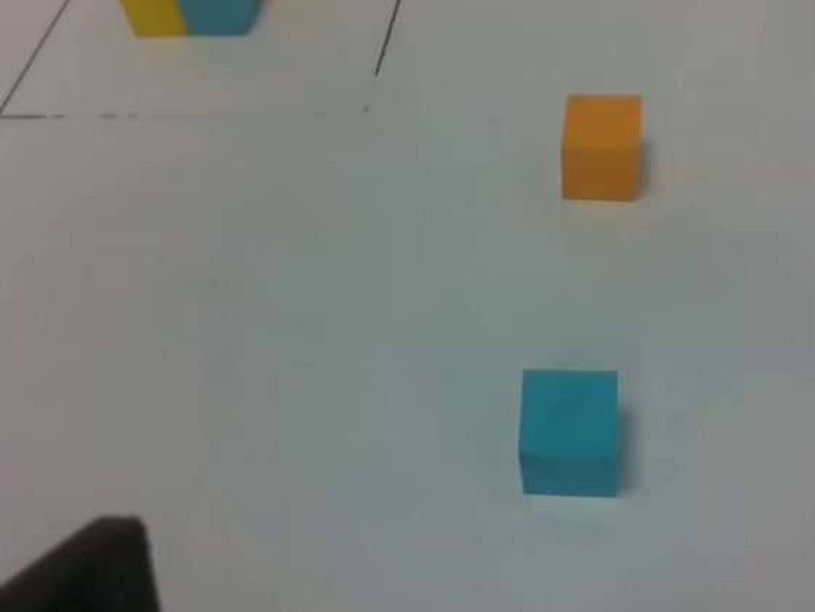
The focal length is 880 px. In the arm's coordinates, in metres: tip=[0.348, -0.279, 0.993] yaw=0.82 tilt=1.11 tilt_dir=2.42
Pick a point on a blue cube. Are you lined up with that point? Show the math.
Blue cube: pixel (570, 432)
Spot straight below the gripper: below the picture
Gap right in the picture ≈ 0.034 m
Gap up in the picture ≈ 0.144 m
Picture right, in the arm's axes = (cos(yaw), sin(yaw)) = (cos(0.82), sin(0.82)) = (0.682, 0.731)
Picture up, in the arm's axes = (-sin(yaw), cos(yaw)) = (-0.731, 0.682)
Move = gap right × picture right + gap up × picture up = 0.034 × (0.682, 0.731) + 0.144 × (-0.731, 0.682) = (-0.082, 0.123) m
Goal = tip + move = (0.348, -0.279) + (-0.082, 0.123) = (0.266, -0.156) m
Distance to move = √((-0.082)² + 0.123²) = 0.148 m
Lined up (within 0.02 m)? 0.148 ≥ 0.02, so no
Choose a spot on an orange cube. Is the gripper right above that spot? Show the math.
Orange cube: pixel (602, 147)
Spot straight below the gripper: below the picture
Gap right in the picture ≈ 0.066 m
Gap up in the picture ≈ 0.312 m
Picture right, in the arm's axes = (cos(yaw), sin(yaw)) = (cos(0.82), sin(0.82)) = (0.682, 0.731)
Picture up, in the arm's axes = (-sin(yaw), cos(yaw)) = (-0.731, 0.682)
Move = gap right × picture right + gap up × picture up = 0.066 × (0.682, 0.731) + 0.312 × (-0.731, 0.682) = (-0.183, 0.261) m
Goal = tip + move = (0.348, -0.279) + (-0.183, 0.261) = (0.165, -0.018) m
Distance to move = √((-0.183)² + 0.261²) = 0.319 m
Lined up (within 0.02 m)? 0.319 ≥ 0.02, so no
